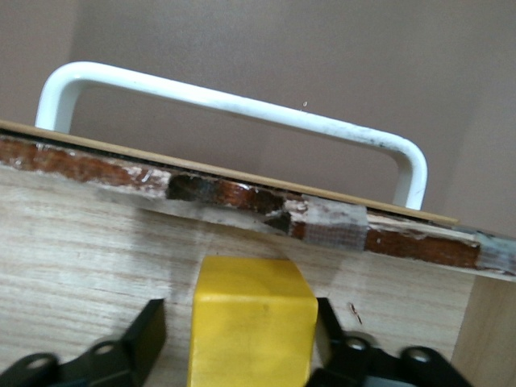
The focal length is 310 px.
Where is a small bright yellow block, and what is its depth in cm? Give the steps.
Pixel: (255, 316)
Edge pixels: (192, 320), (314, 327)
Apparent span = sqrt((314 - 192)^2 + (327 - 320)^2) = 122 px
True span: about 4.6 cm
Distance = focal length * true span / apparent span = 310 * 4.6 / 122 = 11.7 cm
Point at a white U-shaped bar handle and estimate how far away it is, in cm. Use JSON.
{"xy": [67, 82], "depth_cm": 12.0}
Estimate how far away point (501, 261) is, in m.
0.103
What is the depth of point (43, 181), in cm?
15.0
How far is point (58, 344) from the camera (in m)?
0.162
